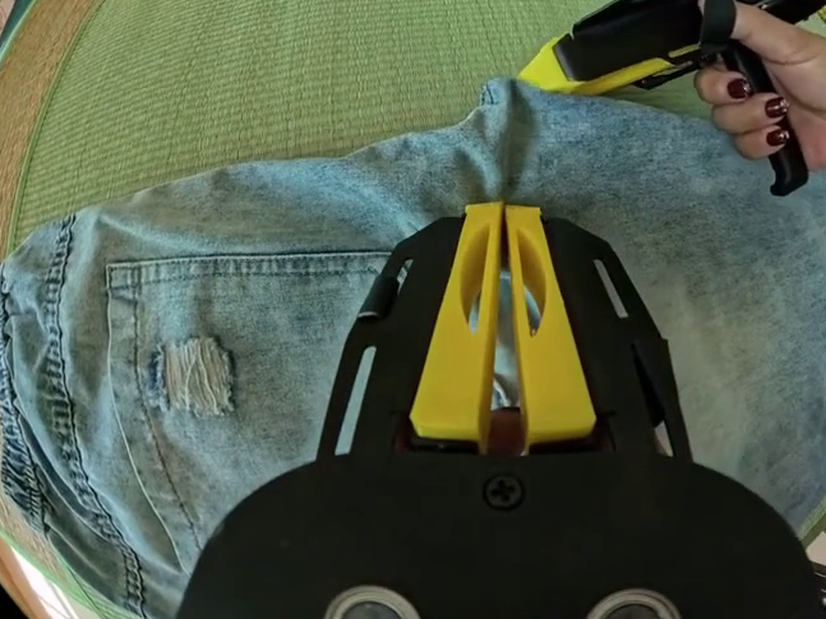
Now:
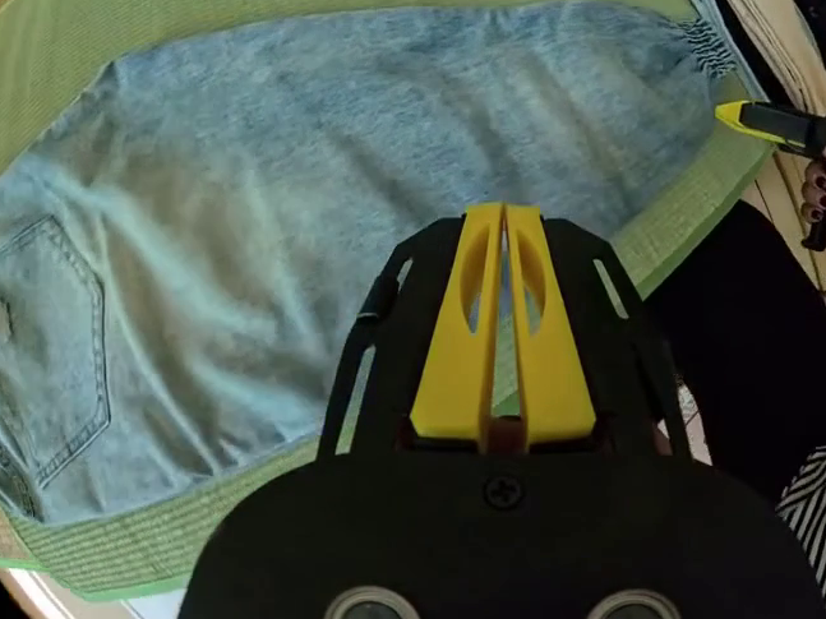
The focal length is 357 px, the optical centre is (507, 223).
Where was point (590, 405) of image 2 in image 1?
on the gripper
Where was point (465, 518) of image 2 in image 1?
on the gripper
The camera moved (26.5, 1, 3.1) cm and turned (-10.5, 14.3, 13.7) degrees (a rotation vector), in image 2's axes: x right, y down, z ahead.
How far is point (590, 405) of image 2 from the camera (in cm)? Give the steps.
In image 1: it moves with the camera, so can't triangulate
Estimated depth ~ 6.5 cm
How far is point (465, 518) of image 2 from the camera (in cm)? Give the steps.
In image 1: it moves with the camera, so can't triangulate
Estimated depth ~ 4.3 cm
